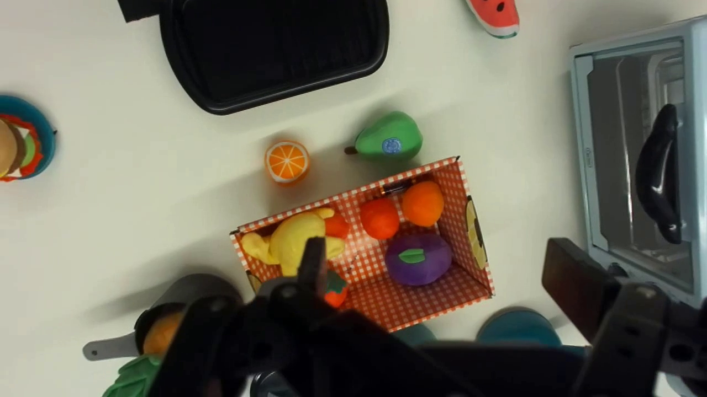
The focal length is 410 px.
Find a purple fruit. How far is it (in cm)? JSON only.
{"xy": [418, 259], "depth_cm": 49.6}
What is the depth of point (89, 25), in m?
0.466
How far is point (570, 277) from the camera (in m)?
0.138
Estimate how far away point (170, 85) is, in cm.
49.0
